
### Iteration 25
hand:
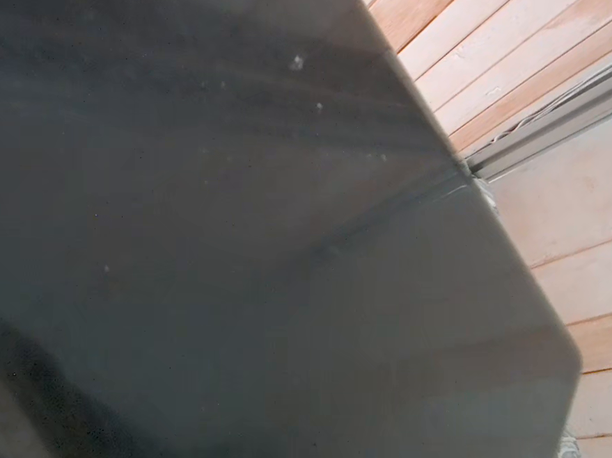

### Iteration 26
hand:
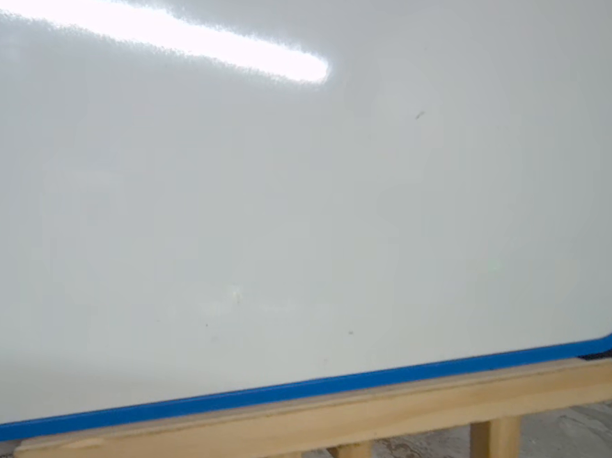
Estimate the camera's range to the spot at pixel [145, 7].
about 0.128 m
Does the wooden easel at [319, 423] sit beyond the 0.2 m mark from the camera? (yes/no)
no
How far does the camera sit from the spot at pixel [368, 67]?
about 0.158 m
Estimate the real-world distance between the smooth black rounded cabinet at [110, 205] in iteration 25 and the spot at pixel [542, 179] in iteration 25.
about 0.649 m
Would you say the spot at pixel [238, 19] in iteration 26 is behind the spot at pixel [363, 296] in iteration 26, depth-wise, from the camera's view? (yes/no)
no
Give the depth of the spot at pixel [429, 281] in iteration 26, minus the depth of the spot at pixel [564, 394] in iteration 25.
-0.026 m
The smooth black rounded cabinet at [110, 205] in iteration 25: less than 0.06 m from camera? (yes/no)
no
